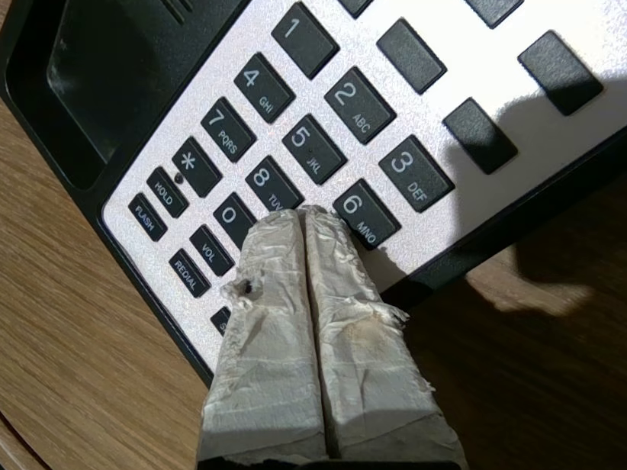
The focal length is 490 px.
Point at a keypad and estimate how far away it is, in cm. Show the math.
Pixel: (348, 109)
Edges: (338, 81), (380, 130)
Size in pixels = √((380 - 338)² + (130 - 81)²) = 65 px
Physical size ≈ 1.4 cm
Distance = focal length × physical size / size in pixels = 490 × 1.4 / 65 = 10.6 cm
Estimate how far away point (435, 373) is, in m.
0.152
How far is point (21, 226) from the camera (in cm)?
22.2
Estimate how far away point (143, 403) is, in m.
0.206
